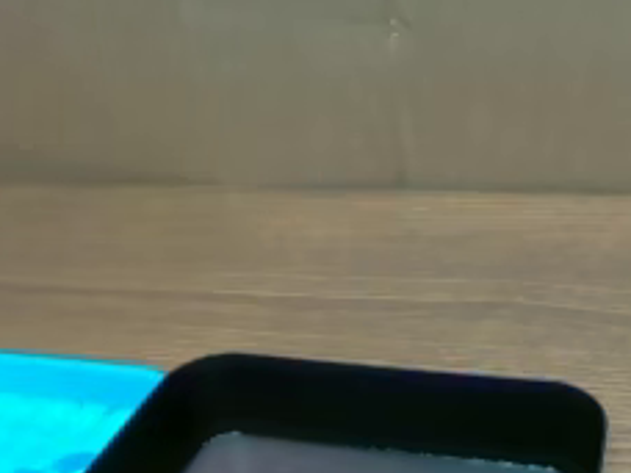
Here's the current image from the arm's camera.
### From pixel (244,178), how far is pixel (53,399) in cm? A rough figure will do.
29

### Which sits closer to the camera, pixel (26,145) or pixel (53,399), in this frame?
pixel (53,399)

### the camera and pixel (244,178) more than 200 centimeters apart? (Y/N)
N

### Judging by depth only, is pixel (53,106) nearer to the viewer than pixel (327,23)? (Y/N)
N

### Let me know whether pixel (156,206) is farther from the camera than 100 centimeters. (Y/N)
N

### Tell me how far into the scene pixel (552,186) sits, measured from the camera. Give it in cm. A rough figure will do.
62

